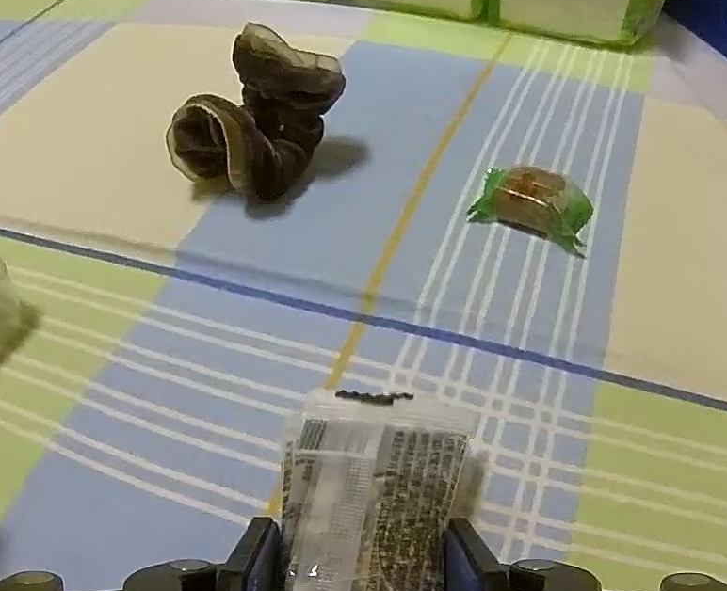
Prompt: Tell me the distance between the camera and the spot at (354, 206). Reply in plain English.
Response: The distance from the camera to the spot at (354, 206) comes out to 254 millimeters.

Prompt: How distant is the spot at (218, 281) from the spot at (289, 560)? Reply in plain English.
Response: From the spot at (289, 560) to the spot at (218, 281) it is 122 millimeters.

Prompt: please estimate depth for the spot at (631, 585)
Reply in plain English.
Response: The spot at (631, 585) lies at roughly 156 millimeters from the camera.

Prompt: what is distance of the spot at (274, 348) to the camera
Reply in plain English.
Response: The camera is separated from the spot at (274, 348) by 210 millimeters.

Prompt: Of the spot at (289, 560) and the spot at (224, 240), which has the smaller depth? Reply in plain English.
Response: For the spot at (289, 560) versus the spot at (224, 240), closer to the camera is the spot at (289, 560).

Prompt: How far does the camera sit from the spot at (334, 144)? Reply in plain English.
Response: The camera sees the spot at (334, 144) at a depth of 281 millimeters.

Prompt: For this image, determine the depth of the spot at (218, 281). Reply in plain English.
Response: In this image, the depth of the spot at (218, 281) is roughly 230 millimeters.

